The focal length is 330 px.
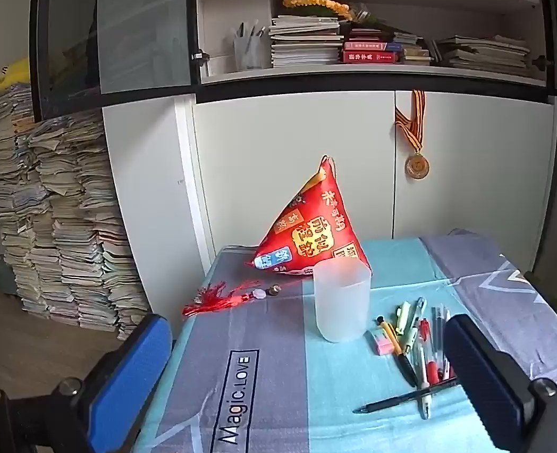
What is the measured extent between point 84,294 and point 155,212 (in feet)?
2.095

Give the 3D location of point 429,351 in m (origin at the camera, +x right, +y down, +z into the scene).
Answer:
(0.192, 0.163, 0.368)

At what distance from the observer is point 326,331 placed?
16.30 inches

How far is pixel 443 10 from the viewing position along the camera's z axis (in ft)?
2.802

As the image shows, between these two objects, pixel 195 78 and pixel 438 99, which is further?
pixel 195 78

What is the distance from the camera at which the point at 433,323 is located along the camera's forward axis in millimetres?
417

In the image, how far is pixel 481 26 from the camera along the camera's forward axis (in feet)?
2.768

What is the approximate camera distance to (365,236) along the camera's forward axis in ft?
2.930

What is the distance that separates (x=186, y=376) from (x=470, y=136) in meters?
0.847

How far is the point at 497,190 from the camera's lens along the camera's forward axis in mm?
788

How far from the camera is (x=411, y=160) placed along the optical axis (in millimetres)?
783

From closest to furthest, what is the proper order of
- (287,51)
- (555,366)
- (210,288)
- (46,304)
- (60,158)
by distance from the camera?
(555,366), (210,288), (287,51), (60,158), (46,304)

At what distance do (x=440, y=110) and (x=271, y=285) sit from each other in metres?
0.608

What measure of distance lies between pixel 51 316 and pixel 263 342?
1.414 m

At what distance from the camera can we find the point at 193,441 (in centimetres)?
28.4

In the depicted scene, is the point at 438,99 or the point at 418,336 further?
the point at 438,99

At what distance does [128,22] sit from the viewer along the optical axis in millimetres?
639

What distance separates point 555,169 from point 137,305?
1.514 m

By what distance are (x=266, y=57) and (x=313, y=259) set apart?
57.8cm

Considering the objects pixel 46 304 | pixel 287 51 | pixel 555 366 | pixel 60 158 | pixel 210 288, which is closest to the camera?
pixel 555 366

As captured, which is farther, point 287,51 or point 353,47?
point 287,51

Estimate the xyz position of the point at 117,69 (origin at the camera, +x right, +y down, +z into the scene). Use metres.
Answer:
(-0.418, -0.392, 0.687)

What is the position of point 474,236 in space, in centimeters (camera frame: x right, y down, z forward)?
(43.0, 2.4, 62.7)
